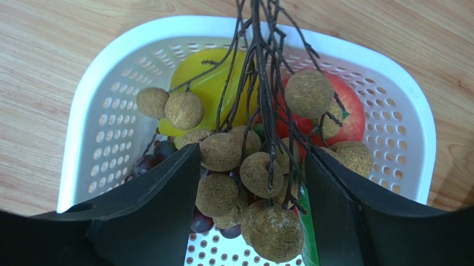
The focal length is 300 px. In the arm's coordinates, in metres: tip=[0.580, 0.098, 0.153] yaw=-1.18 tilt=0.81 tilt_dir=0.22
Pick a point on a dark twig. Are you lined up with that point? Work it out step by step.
Dark twig: pixel (270, 168)
Where the gripper would land if lowered straight down: (244, 143)
Error right in the image ~ 0.010 m
Error up in the image ~ -0.008 m
Image right, in the arm's axes = (cos(yaw), sin(yaw)) = (cos(-1.18), sin(-1.18)) = (0.381, -0.925)
Image up, in the arm's axes = (-sin(yaw), cos(yaw)) = (0.925, 0.381)
Move = error right * image right + error up * image up = 0.010 * (0.381, -0.925) + (-0.008) * (0.925, 0.381) = (-0.004, -0.012) m
Target = tip + move = (0.580, 0.098) + (-0.004, -0.012) = (0.576, 0.086) m
Length of the move = sqrt((-0.004)**2 + (-0.012)**2) = 0.013 m
Lined up (within 0.02 m)? 0.013 < 0.02, so yes
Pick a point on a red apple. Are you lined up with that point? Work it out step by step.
Red apple: pixel (349, 114)
Where the gripper would land if lowered straight down: (244, 143)
Error right in the image ~ 0.077 m
Error up in the image ~ 0.015 m
Image right, in the arm's axes = (cos(yaw), sin(yaw)) = (cos(-1.18), sin(-1.18)) = (0.381, -0.925)
Image up, in the arm's axes = (-sin(yaw), cos(yaw)) = (0.925, 0.381)
Move = error right * image right + error up * image up = 0.077 * (0.381, -0.925) + 0.015 * (0.925, 0.381) = (0.043, -0.066) m
Target = tip + move = (0.580, 0.098) + (0.043, -0.066) = (0.623, 0.032) m
Length of the move = sqrt(0.043**2 + (-0.066)**2) = 0.079 m
Lined up (within 0.02 m)? 0.079 >= 0.02, so no
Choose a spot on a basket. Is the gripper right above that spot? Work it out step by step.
Basket: pixel (98, 90)
Where the gripper would land if lowered straight down: (244, 143)
Error right in the image ~ -0.083 m
Error up in the image ~ 0.031 m
Image right, in the arm's axes = (cos(yaw), sin(yaw)) = (cos(-1.18), sin(-1.18)) = (0.381, -0.925)
Image up, in the arm's axes = (-sin(yaw), cos(yaw)) = (0.925, 0.381)
Move = error right * image right + error up * image up = -0.083 * (0.381, -0.925) + 0.031 * (0.925, 0.381) = (-0.003, 0.089) m
Target = tip + move = (0.580, 0.098) + (-0.003, 0.089) = (0.577, 0.187) m
Length of the move = sqrt((-0.003)**2 + 0.089**2) = 0.089 m
Lined up (within 0.02 m)? 0.089 >= 0.02, so no
